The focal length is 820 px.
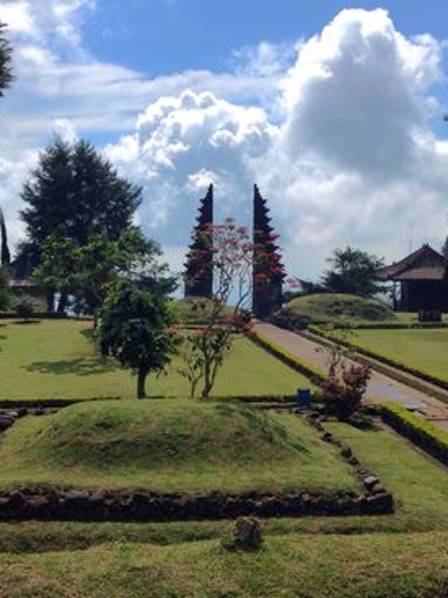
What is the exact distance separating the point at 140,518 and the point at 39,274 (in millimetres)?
26993

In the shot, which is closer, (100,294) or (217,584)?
(217,584)

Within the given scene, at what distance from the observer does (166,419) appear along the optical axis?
14900mm

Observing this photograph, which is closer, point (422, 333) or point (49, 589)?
point (49, 589)

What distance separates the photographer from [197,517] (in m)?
12.4

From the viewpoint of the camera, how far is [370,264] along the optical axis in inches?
2690

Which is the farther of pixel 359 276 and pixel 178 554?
pixel 359 276

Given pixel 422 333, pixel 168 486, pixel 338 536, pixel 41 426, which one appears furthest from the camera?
pixel 422 333

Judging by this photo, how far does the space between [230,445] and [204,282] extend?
4314 cm

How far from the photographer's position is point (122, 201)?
212 feet

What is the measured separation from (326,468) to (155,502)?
3537 mm

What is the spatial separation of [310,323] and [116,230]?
21.7m

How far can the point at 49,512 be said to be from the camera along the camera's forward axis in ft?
40.0

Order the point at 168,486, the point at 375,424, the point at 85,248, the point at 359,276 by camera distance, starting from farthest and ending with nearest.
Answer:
the point at 359,276 > the point at 85,248 > the point at 375,424 > the point at 168,486

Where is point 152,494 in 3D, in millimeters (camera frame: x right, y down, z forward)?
(-1099, 2993, 12569)

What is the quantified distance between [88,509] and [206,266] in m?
14.5

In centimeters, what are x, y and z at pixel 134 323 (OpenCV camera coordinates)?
(-232, 63, 2129)

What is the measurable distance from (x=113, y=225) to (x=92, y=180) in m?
3.85

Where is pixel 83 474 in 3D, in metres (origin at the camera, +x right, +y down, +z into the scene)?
(-2.29, 2.88, 13.39)

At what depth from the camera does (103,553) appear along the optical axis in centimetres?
1008

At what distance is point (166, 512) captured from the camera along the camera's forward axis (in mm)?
12372

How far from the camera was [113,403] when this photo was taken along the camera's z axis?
51.5 feet

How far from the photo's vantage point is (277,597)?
29.5ft
